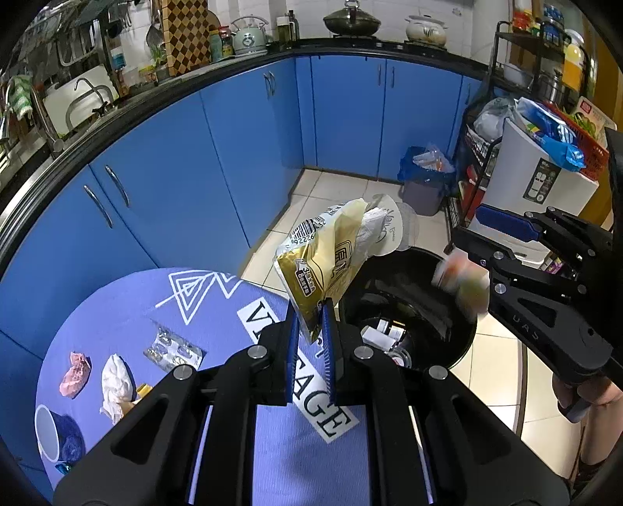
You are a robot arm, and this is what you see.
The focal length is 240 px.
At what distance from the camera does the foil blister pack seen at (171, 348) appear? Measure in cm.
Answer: 21.8 centimetres
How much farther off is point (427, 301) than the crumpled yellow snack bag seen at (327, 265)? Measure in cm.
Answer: 33.7 centimetres
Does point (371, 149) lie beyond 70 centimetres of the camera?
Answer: yes
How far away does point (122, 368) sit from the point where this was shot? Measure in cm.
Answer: 18.7 centimetres
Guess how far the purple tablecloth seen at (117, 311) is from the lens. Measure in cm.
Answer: 25.0 centimetres
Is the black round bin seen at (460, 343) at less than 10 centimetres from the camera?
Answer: no
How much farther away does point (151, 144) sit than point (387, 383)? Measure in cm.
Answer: 36.2 centimetres
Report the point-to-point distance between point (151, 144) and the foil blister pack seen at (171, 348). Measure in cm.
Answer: 45.7 centimetres
